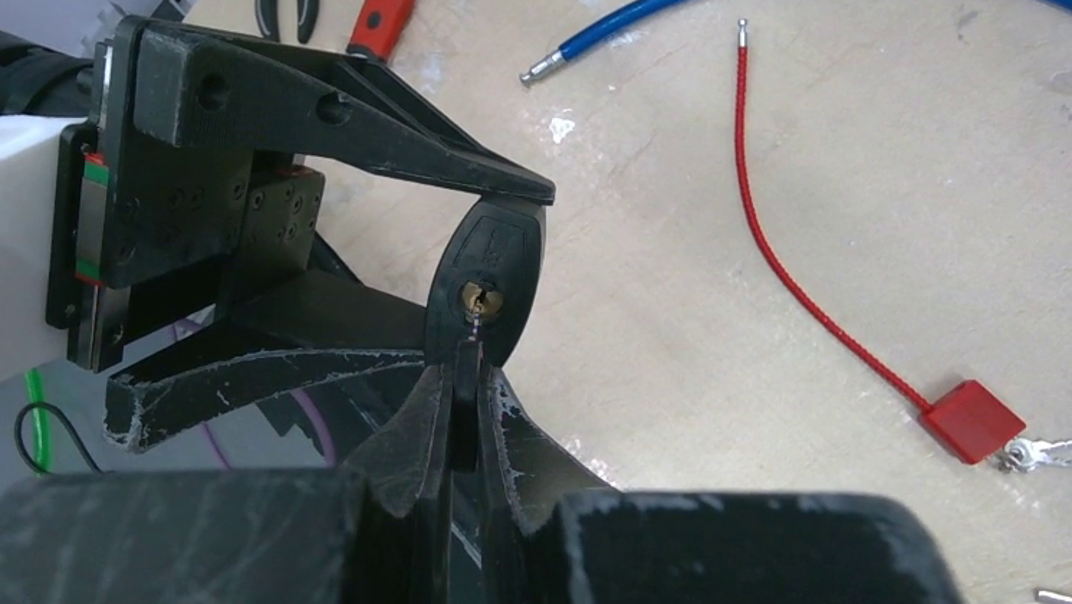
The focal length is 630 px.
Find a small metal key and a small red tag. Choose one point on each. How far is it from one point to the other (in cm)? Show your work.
Small metal key: pixel (1028, 455), depth ~ 32.0 cm
Small red tag: pixel (967, 420), depth ~ 31.8 cm
Gap in the image plane ~ 3.8 cm
Depth gap = 32.0 - 31.8 = 0.2 cm
Straight-line distance = sqrt(gap in the image plane**2 + depth gap**2) = sqrt(3.8**2 + 0.2**2) = 3.8 cm
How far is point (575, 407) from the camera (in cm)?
40.8
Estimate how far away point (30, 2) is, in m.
0.53
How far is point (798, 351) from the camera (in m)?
0.36
